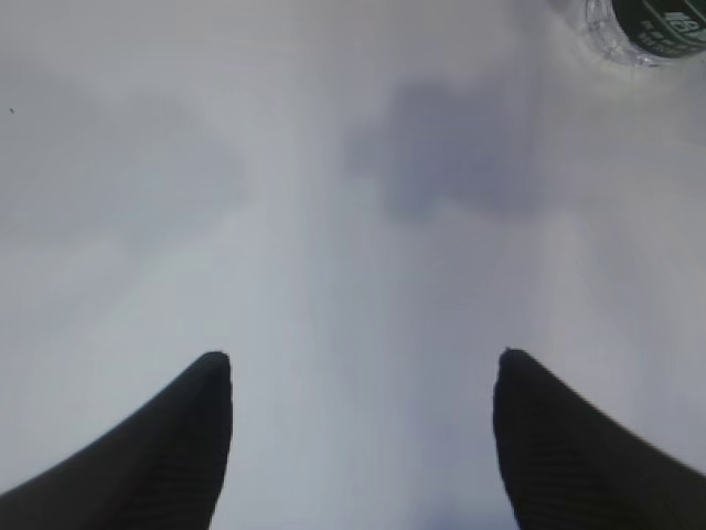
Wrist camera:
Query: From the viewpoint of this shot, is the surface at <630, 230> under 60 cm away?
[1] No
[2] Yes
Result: 2
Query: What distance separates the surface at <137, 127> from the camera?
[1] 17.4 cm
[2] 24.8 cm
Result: 2
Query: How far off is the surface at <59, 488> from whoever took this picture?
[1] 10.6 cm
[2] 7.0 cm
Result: 2
